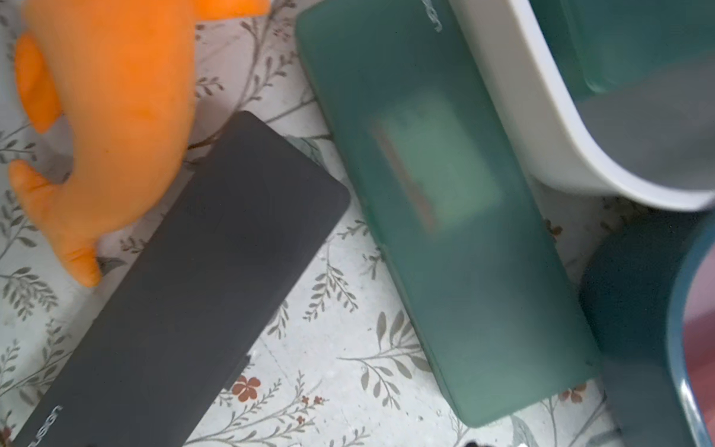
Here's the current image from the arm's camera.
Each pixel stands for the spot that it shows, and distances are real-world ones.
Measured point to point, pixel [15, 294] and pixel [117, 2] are 15.5 cm apart.
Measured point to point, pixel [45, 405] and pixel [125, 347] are 4.7 cm apart.
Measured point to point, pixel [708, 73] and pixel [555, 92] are 12.0 cm apart.
